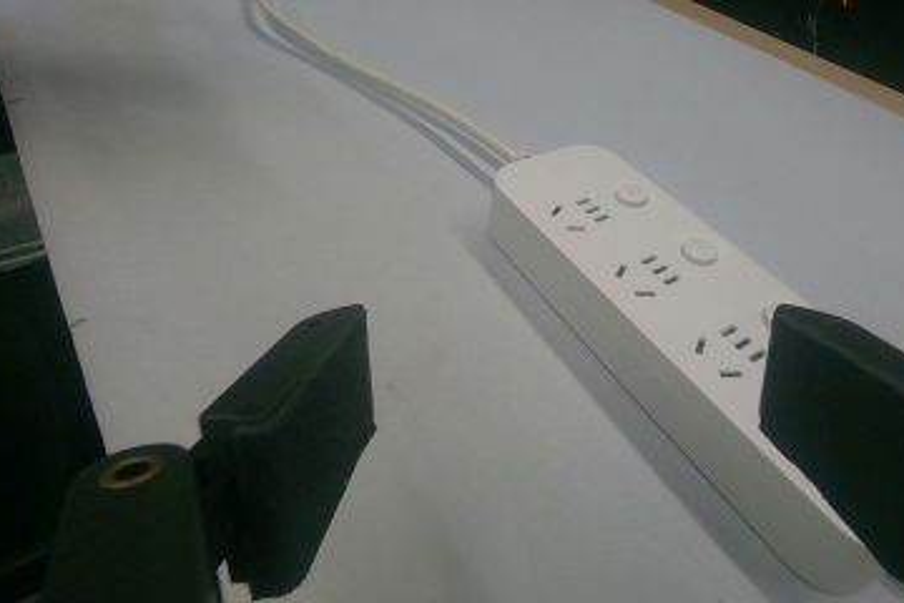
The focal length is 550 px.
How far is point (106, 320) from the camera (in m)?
0.209
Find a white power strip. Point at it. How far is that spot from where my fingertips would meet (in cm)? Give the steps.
Where the fingertips would meet: pixel (549, 333), depth ≈ 11.2 cm
White power strip: pixel (664, 297), depth ≈ 20.0 cm
Forward = object depth − fingertip depth = 20.0 − 11.2 = 8.8 cm
Right of the fingertips ≈ 4.9 cm
Down from the fingertips ≈ -0.8 cm
Straight-line distance = √(forward² + right² + down²) = √(8.8² + 4.9² + (-0.8)²) = 10.1 cm
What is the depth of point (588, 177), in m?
0.249
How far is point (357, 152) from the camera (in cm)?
30.3
